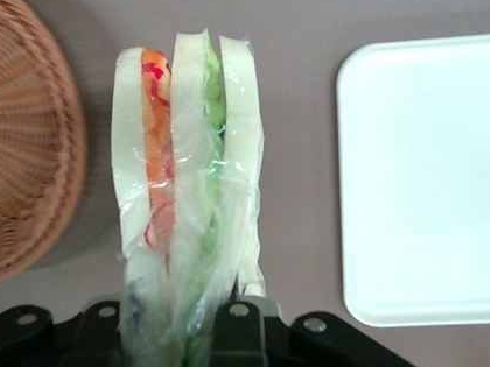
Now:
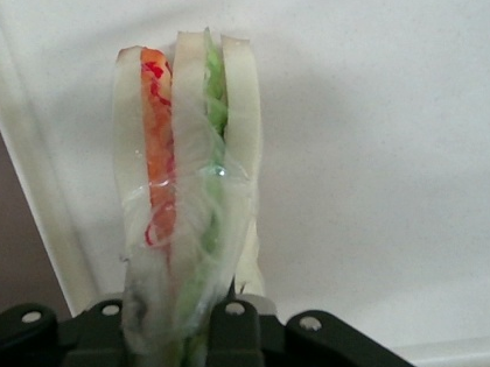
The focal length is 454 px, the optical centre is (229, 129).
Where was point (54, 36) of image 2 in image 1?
[377, 114]
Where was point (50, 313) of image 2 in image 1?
on the gripper
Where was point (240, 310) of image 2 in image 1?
on the gripper
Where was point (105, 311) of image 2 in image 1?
on the gripper
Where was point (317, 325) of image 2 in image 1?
on the gripper
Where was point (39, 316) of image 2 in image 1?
on the gripper
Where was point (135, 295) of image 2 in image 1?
on the gripper
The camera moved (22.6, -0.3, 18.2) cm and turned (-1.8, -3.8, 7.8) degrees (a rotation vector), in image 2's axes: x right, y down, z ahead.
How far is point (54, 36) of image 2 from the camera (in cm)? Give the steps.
Same point in image 1: (377, 114)
Lens distortion: small
Corrected for the turn = (377, 114) rotated by (1.8, 3.8, -7.8) degrees = (407, 77)
Shift in x = 407 − 54 = 353 px
Pixels from centre = 407 − 229 = 178 px
Depth = (focal length × move right − pixels from centre × move ahead) / shift = (454 × 22.6 − 178 × 18.2) / 353 = (10260.4 − 3239.6) / 353 = 7020.8 / 353 = 19.9 cm
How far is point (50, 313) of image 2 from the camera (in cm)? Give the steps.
Same point in image 1: it moves with the camera, so can't triangulate
Estimated depth ≈ 11.2 cm
